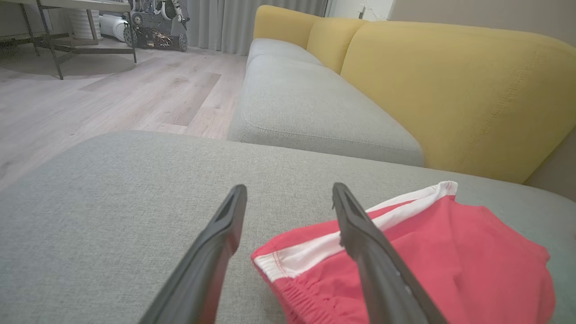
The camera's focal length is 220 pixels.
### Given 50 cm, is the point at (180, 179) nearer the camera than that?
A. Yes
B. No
A

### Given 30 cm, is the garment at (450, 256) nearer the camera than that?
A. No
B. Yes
B

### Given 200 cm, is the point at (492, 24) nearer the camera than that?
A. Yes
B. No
A

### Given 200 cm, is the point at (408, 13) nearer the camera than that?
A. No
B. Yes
B

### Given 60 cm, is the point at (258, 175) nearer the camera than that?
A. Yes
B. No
A

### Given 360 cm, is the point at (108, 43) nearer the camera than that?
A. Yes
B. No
A

